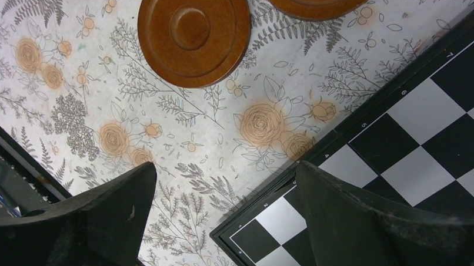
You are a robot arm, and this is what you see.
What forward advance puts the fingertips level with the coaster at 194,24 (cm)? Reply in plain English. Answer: The axial distance from the jaws to the coaster at 194,24 is 14.8 centimeters.
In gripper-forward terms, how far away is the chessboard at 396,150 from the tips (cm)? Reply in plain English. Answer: The along-axis distance from the fingertips to the chessboard at 396,150 works out to 3.5 centimeters.
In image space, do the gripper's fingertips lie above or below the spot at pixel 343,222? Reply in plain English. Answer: In the picture, the gripper's fingertips are above the spot at pixel 343,222.
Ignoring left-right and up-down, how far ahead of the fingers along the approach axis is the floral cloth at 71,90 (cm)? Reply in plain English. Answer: Looking down the gripper's axis, the fingertips are behind the floral cloth at 71,90 by 14.8 centimeters.
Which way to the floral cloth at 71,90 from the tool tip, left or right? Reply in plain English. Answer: In the photo, the floral cloth at 71,90 is found to the left of the gripper.
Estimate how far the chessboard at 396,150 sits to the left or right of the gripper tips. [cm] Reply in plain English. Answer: Measured left/right from the fingertips, the chessboard at 396,150 sits 13.2 centimeters to the right.
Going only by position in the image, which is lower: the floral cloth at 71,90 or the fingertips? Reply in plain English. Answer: The fingertips are lower in the image.
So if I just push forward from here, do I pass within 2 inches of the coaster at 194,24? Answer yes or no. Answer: Yes.
